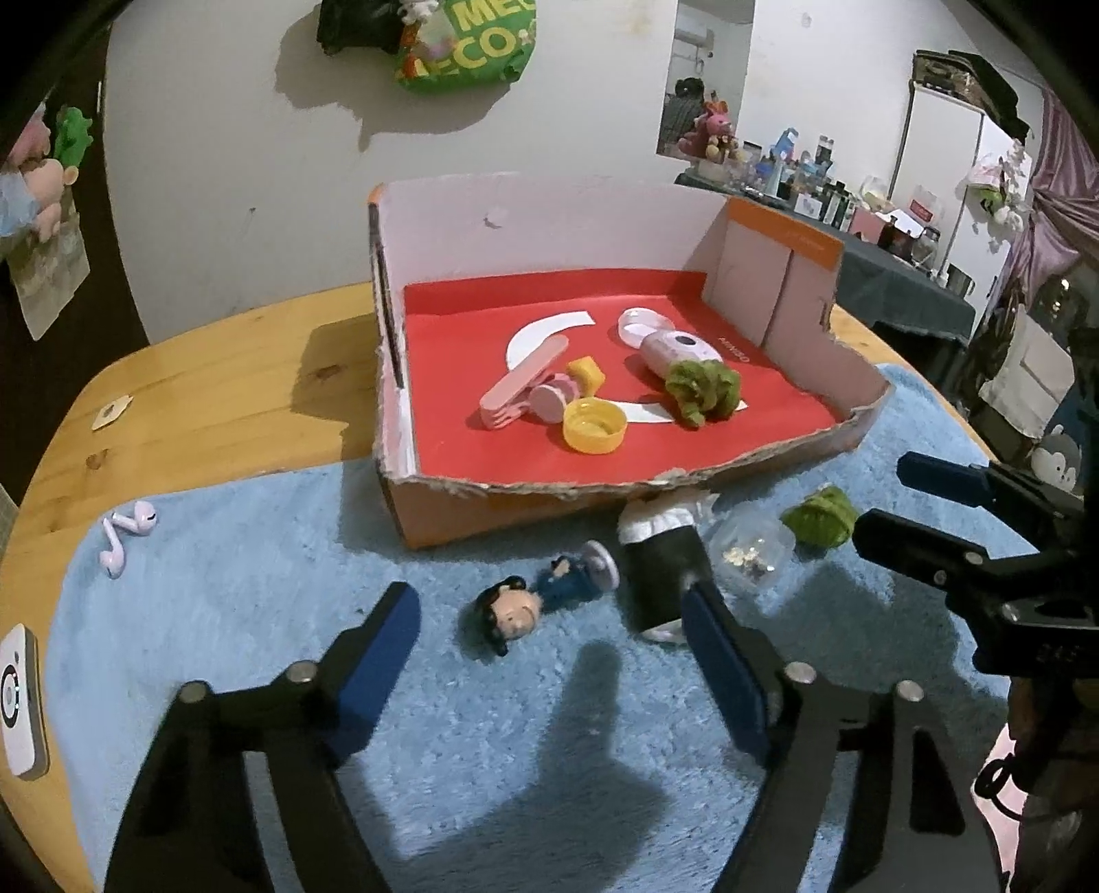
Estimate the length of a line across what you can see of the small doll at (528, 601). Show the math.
Real size: about 5.1 cm
Edge pixels: (481, 630), (609, 553)
Size in the image = sqrt((609 - 481)^2 + (630 - 553)^2) = 149 px
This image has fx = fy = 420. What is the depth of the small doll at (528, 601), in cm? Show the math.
Distance = focal length * real size / size in the image = 420 * 5.1 / 149 = 14.4 cm
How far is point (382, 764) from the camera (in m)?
0.107
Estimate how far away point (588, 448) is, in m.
0.195
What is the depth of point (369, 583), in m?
0.151
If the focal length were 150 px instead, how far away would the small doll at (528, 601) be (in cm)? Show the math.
Distance = focal length * real size / size in the image = 150 * 5.1 / 149 = 5.1 cm
